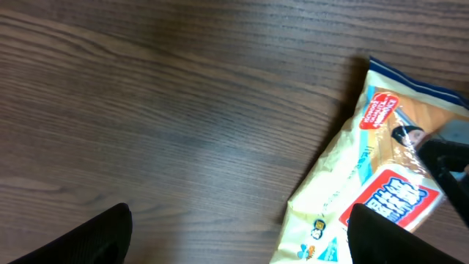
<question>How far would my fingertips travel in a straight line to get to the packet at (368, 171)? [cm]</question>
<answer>15.0cm</answer>
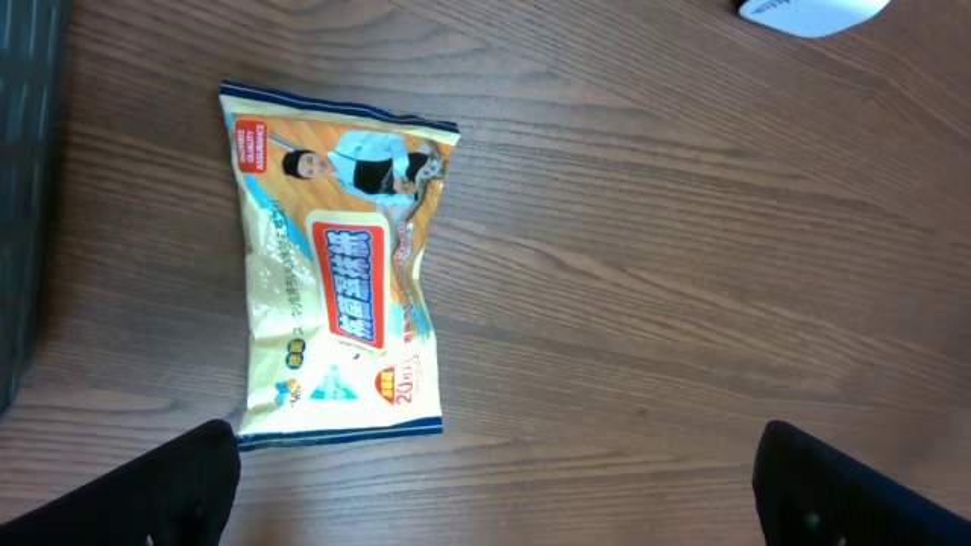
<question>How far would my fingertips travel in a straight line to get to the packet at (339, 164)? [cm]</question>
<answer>22.3cm</answer>
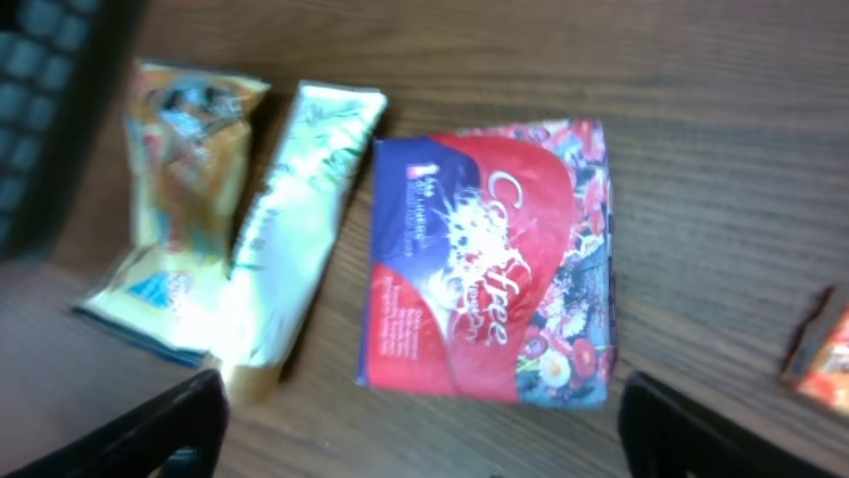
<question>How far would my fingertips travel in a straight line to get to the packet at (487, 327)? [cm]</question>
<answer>10.5cm</answer>
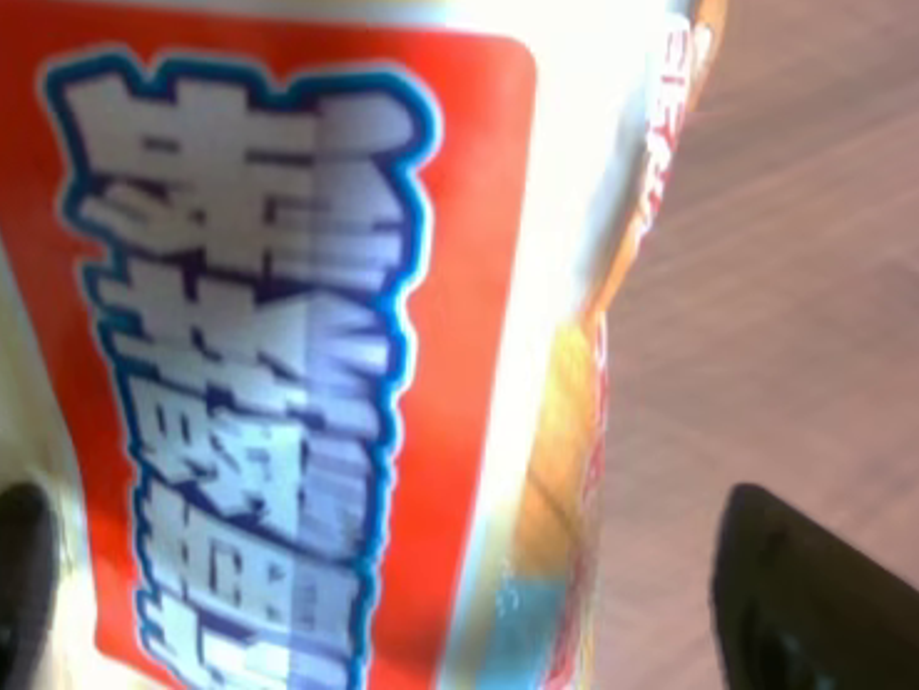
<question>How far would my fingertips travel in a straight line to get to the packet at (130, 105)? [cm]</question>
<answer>5.6cm</answer>
